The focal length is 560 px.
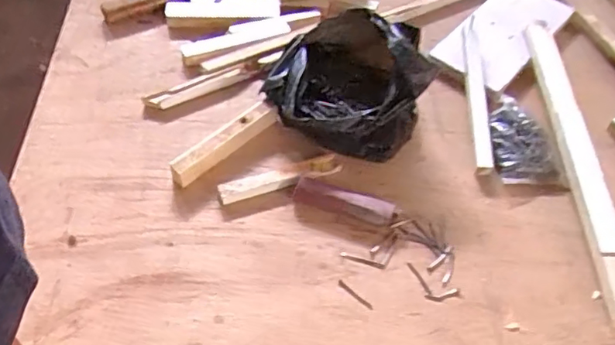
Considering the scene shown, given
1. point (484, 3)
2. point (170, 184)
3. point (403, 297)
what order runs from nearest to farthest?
1. point (403, 297)
2. point (170, 184)
3. point (484, 3)

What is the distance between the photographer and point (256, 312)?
52.0cm

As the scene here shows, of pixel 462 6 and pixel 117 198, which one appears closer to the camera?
pixel 117 198

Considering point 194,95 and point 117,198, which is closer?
point 117,198

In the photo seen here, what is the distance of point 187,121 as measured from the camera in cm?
63.7

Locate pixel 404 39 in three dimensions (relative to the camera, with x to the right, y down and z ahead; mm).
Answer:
(99, -136, 575)

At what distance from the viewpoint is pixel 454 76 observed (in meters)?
0.682

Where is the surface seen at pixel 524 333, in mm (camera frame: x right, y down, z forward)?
(198, 147, 514)

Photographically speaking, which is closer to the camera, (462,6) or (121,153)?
(121,153)

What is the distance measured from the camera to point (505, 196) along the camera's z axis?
59.5 cm

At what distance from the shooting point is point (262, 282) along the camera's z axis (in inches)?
21.18

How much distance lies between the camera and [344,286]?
1.758 ft

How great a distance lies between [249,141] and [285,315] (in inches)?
7.69

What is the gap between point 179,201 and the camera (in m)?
0.584

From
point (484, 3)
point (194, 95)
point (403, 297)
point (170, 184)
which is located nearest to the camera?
point (403, 297)

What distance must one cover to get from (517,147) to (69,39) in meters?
0.551

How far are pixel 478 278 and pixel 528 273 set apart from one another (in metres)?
0.051

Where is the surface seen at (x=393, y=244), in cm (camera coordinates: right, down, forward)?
(8.6, 7.2, 56.3)

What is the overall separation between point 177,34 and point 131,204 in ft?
0.810

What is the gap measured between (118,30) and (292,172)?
308mm

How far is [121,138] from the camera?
0.616m

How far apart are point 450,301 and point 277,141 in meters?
0.246

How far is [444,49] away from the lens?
0.709 m
